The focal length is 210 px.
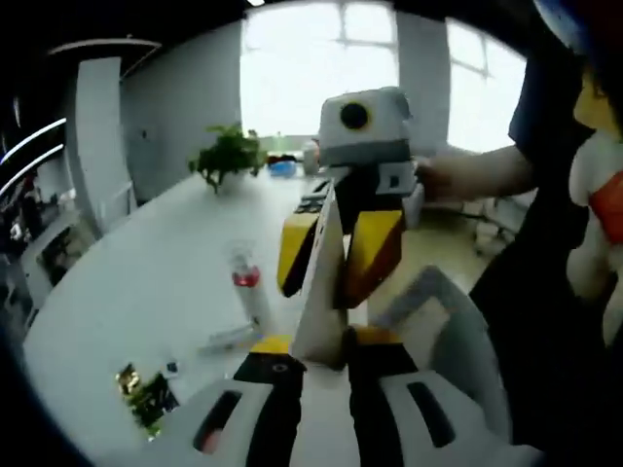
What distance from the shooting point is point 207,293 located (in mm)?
410

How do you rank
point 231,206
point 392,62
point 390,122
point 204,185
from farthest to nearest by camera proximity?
point 392,62
point 204,185
point 231,206
point 390,122

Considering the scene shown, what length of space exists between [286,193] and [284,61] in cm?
193.5

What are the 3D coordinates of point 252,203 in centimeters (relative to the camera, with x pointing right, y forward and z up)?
(-26.2, 81.8, 11.8)

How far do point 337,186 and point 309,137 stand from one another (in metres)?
2.27

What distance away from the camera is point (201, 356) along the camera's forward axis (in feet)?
0.91

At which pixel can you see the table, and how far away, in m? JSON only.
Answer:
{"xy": [146, 282], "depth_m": 0.414}

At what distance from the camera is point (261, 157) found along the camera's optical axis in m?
0.93

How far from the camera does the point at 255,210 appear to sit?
2.506ft

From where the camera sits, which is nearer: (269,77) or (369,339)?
(369,339)

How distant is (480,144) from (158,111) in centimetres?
443.6

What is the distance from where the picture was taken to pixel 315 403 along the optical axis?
0.747 ft

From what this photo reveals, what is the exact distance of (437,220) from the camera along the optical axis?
237.6 centimetres

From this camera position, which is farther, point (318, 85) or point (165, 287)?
point (318, 85)

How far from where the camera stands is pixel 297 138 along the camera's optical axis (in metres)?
2.21

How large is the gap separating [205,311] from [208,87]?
271.3cm

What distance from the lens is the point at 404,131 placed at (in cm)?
14.0

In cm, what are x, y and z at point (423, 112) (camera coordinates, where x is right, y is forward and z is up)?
(121.3, 181.6, 135.5)
